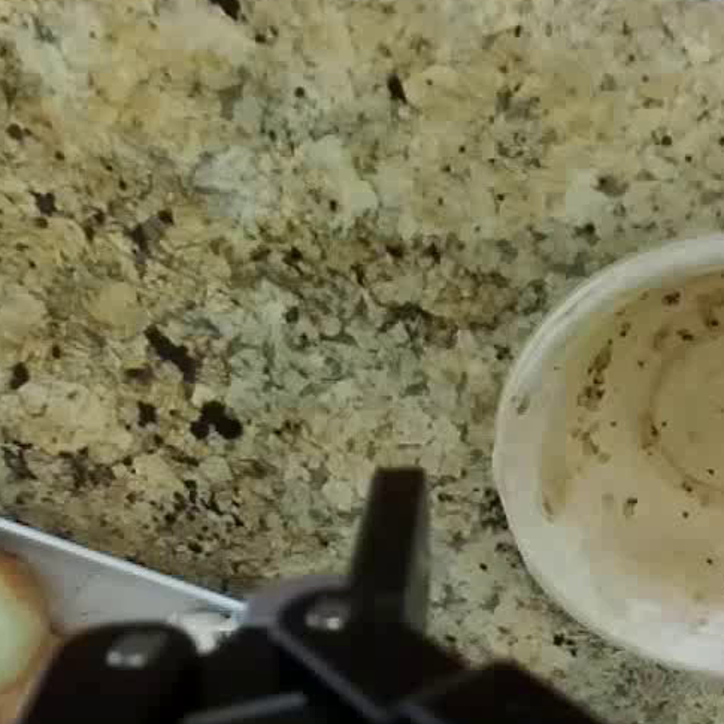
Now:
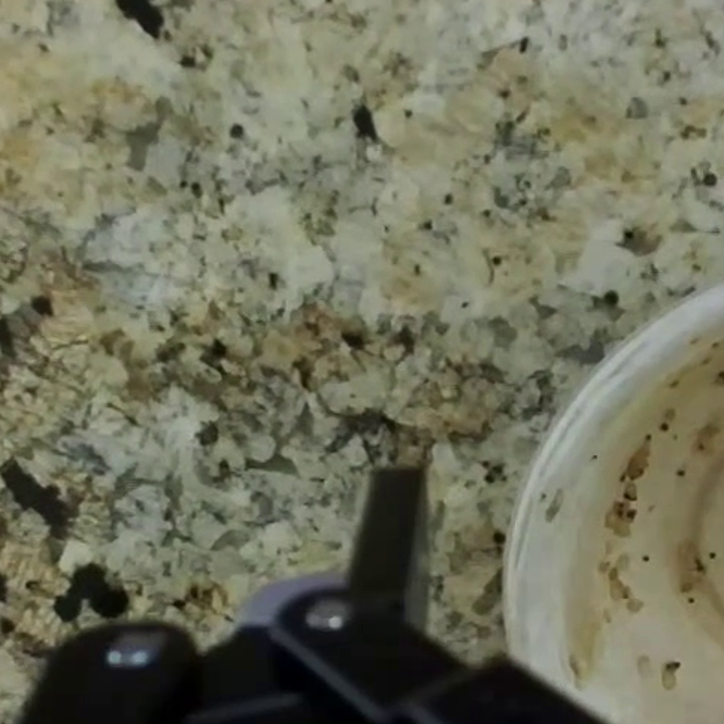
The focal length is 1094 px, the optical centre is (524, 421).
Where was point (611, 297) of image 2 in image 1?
[589, 228]
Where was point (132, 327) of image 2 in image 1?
[231, 235]
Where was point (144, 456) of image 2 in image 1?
[246, 327]
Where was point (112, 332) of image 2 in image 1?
[217, 238]
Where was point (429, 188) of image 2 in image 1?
[447, 140]
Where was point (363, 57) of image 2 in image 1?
[393, 37]
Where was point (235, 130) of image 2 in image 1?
[298, 92]
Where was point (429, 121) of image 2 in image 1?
[445, 89]
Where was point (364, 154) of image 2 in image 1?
[397, 113]
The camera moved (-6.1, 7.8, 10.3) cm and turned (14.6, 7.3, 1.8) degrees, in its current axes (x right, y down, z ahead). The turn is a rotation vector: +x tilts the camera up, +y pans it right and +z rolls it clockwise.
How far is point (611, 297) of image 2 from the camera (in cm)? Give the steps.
In image 1: (589, 228)
Lens distortion: small
Without the rotation = (589, 228) rotated by (-14.6, -7.3, -1.8) degrees = (447, 509)
Disparity in y = 509 - 297 = 212 px
Pixels from centre = 509 - 421 = 88 px
Depth = (focal length · move down - pixels from centre · move ahead) / disparity = (1094 · 7.8 - 88 · 10.3) / 212 = (8533.2 - 906.4) / 212 = 7626.8 / 212 = 36.0 cm
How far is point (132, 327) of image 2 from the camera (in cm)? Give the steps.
In image 1: (231, 235)
Lens distortion: small
Without the rotation = (231, 235) rotated by (-14.6, -7.3, -1.8) degrees = (77, 526)
Disparity in y = 526 - 327 = 199 px
Pixels from centre = 526 - 421 = 105 px
Depth = (focal length · move down - pixels from centre · move ahead) / disparity = (1094 · 7.8 - 105 · 10.3) / 199 = (8533.2 - 1081.5) / 199 = 7451.7 / 199 = 37.4 cm
